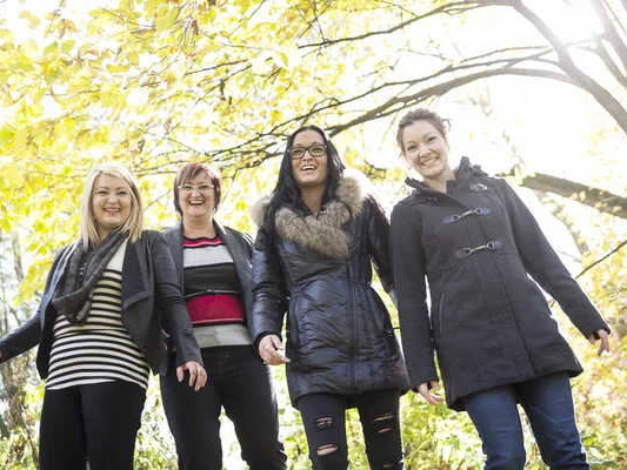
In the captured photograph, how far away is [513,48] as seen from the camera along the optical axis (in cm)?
602

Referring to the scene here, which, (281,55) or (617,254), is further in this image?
(617,254)

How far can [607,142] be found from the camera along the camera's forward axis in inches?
393

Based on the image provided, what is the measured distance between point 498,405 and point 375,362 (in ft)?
1.85

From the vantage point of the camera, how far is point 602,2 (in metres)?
5.33

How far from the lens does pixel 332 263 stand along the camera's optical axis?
3.14 m

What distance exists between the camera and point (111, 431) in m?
2.84

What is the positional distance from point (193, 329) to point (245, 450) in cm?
67

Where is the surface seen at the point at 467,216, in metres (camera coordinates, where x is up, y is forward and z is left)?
(0.08, 2.94, -0.68)

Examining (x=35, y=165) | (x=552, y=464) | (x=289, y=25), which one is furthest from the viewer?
(x=289, y=25)

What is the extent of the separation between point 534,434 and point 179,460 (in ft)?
5.49

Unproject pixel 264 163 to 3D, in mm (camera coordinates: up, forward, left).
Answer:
(775, 7247, 538)

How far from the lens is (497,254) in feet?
9.31

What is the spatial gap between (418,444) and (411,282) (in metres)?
4.15

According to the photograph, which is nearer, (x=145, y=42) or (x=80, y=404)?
(x=80, y=404)

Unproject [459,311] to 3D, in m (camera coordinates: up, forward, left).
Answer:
(-0.32, 2.77, -0.60)

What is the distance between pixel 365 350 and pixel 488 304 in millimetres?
575

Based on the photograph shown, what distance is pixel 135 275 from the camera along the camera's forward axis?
10.5ft

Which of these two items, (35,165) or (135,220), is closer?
(135,220)

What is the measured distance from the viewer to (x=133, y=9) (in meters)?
4.01

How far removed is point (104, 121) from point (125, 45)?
52 centimetres

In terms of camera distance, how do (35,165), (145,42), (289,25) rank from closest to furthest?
(145,42)
(35,165)
(289,25)

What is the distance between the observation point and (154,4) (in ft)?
11.7
